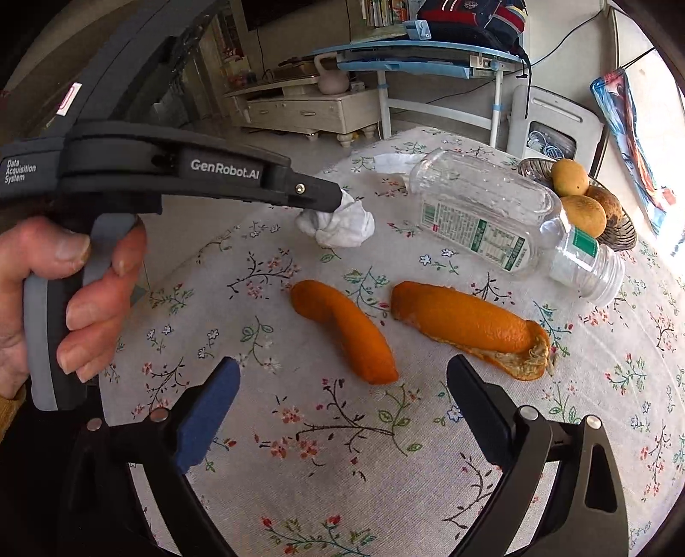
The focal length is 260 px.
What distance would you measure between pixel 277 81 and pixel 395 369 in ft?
6.056

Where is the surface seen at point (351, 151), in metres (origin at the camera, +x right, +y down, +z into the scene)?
(0.051, -0.708, 1.242)

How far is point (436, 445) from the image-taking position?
101 mm

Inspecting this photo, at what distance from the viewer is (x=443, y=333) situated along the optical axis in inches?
4.99

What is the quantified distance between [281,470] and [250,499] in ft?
0.079

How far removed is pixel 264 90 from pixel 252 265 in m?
2.105

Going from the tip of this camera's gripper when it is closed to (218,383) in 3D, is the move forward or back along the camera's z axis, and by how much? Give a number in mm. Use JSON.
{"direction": "back", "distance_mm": 43}

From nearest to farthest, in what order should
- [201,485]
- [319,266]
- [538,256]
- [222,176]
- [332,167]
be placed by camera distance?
[222,176]
[201,485]
[538,256]
[319,266]
[332,167]

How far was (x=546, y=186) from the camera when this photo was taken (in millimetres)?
206

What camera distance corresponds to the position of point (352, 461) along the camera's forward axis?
103 mm

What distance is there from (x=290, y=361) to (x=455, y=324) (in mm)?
90

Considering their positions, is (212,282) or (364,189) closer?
(212,282)

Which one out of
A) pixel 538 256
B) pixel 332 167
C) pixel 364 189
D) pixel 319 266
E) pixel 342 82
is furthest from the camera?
pixel 342 82

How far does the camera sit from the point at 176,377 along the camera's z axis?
0.139 m

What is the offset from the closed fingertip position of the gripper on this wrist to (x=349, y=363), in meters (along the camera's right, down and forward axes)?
(0.003, 0.003, 0.005)

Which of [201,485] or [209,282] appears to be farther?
[209,282]

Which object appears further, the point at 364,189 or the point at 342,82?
the point at 342,82

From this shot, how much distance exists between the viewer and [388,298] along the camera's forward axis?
0.516 ft

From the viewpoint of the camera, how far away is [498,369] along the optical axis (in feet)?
0.386

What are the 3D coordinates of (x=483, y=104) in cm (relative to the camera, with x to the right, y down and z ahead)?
(62.9, -81.7, 83.3)

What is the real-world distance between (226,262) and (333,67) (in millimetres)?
1371

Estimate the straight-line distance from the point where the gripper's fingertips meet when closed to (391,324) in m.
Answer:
0.035

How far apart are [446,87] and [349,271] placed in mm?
1296

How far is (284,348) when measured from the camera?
145 mm

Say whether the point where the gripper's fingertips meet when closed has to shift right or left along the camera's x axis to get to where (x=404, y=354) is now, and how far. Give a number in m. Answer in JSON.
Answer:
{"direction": "right", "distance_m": 0.032}

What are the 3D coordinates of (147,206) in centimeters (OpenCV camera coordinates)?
(-7.9, -3.3, 8.2)

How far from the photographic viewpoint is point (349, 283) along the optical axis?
168mm
